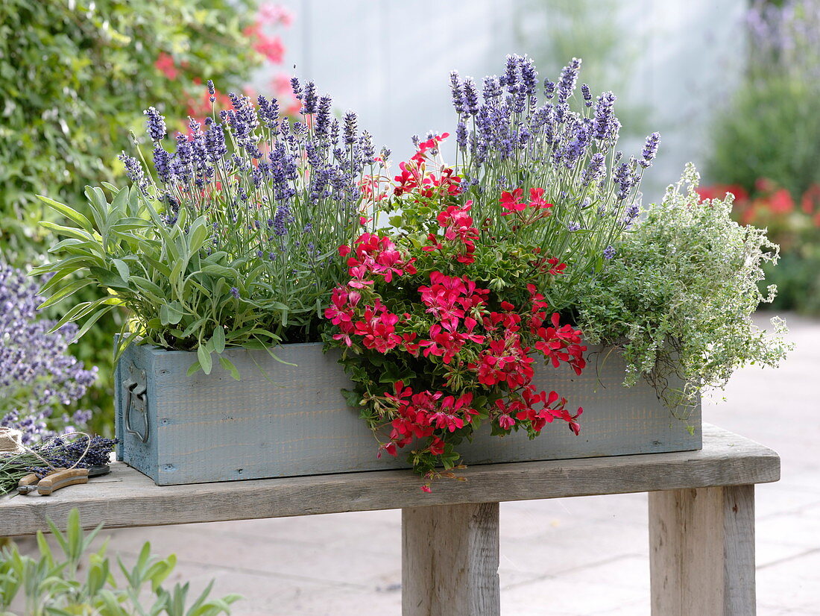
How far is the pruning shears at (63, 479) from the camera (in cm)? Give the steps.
Edges: (17, 485), (109, 472)
True size across the view ≈ 13.7 cm
Size in the image = √((109 − 17)² + (485 − 472)²) = 93 px
Focal length ≈ 3300 px
Distance from the camera = focal length × true size / size in the image = 3300 × 13.7 / 93 = 486.1 cm
